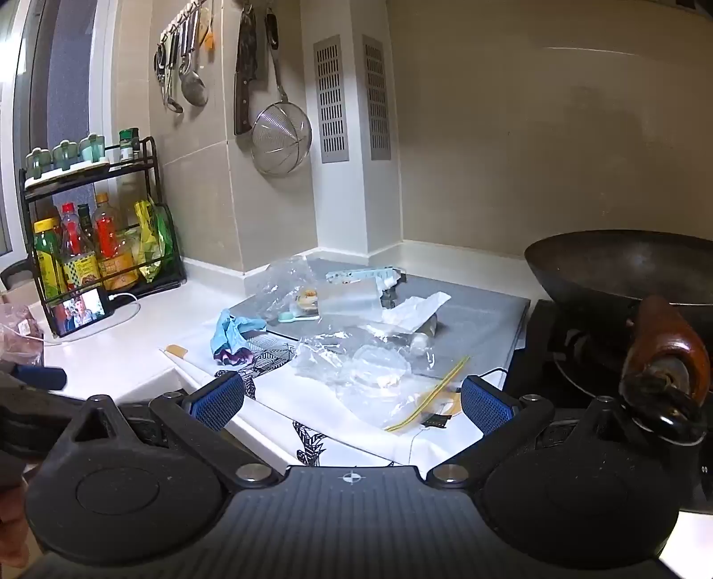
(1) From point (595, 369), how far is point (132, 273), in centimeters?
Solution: 97
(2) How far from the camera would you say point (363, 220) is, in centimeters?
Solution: 71
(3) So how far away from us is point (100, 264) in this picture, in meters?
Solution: 0.65
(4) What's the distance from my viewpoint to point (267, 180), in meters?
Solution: 0.66
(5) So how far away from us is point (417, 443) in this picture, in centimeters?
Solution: 27
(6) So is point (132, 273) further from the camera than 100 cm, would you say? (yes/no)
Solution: no
